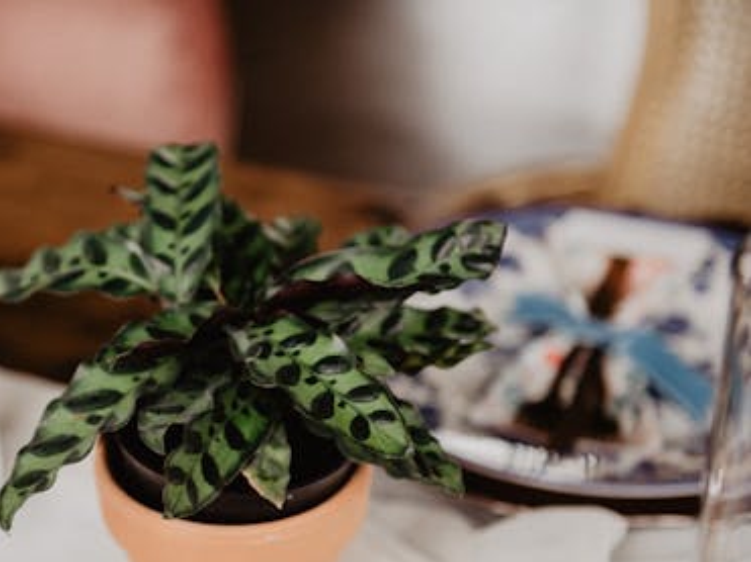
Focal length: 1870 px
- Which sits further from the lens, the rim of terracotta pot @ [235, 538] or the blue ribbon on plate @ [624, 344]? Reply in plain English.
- Of the pair the blue ribbon on plate @ [624, 344] and the rim of terracotta pot @ [235, 538], the one farther out is the blue ribbon on plate.
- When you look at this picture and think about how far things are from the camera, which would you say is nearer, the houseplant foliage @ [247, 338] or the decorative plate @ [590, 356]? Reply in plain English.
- Weighing the houseplant foliage @ [247, 338] against the decorative plate @ [590, 356] for camera distance, the nearer is the houseplant foliage.
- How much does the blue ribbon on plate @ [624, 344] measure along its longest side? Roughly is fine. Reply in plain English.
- In the real world, the longest dimension of the blue ribbon on plate @ [624, 344] is about 11 centimetres.
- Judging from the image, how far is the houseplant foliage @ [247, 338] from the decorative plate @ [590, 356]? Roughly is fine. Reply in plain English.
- The distance from the houseplant foliage @ [247, 338] to the decorative plate @ [590, 356] is 27 centimetres.
